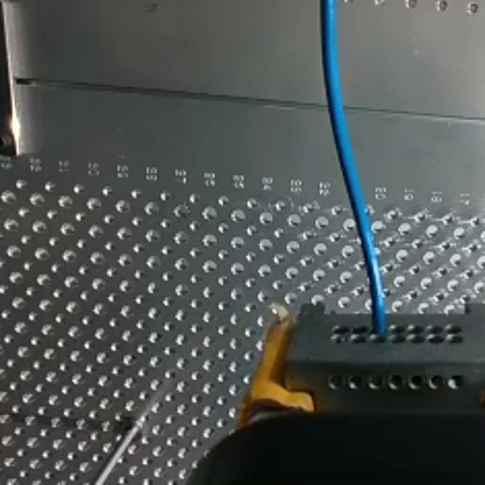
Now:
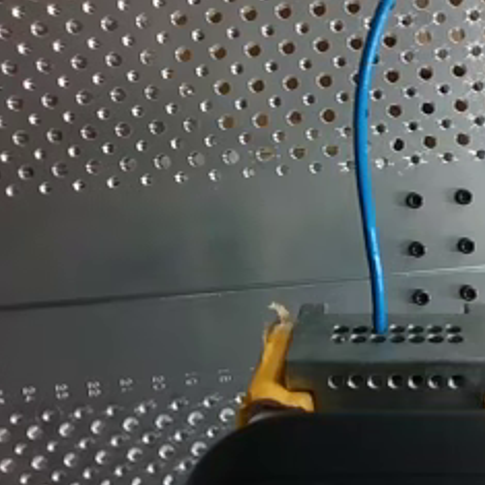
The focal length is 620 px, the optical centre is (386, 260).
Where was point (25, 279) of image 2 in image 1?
[285, 76]
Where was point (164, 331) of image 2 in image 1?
[395, 146]
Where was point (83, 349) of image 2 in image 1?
[323, 150]
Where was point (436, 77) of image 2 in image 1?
out of view
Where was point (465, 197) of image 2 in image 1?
out of view
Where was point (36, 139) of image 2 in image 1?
out of view
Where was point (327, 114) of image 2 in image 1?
out of view
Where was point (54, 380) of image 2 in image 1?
[292, 173]
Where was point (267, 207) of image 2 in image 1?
out of view
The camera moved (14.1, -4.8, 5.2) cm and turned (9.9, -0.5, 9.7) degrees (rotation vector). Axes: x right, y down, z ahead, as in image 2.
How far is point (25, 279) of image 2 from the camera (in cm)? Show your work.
In image 1: (285, 76)
Lens distortion: small
Without the rotation = (285, 76) rotated by (-9.9, 0.5, -9.7) degrees = (274, 206)
Shift in x = 274 − 25 = 249 px
Pixels from centre = 274 − 386 = -112 px
Depth = (focal length × move right − pixels from centre × move ahead) / shift = (620 × 14.1 − (-112) × 5.2) / 249 = (8742 − (-582.4)) / 249 = 9324.4 / 249 = 37.4 cm
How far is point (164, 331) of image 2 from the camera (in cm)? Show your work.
In image 1: (395, 146)
Lens distortion: small
Without the rotation = (395, 146) rotated by (-9.9, 0.5, -9.7) degrees = (390, 254)
Shift in x = 390 − 164 = 226 px
Pixels from centre = 390 − 386 = 4 px
Depth = (focal length × move right − pixels from centre × move ahead) / shift = (620 × 14.1 − 4 × 5.2) / 226 = (8742 − 20.8) / 226 = 8721.2 / 226 = 38.6 cm
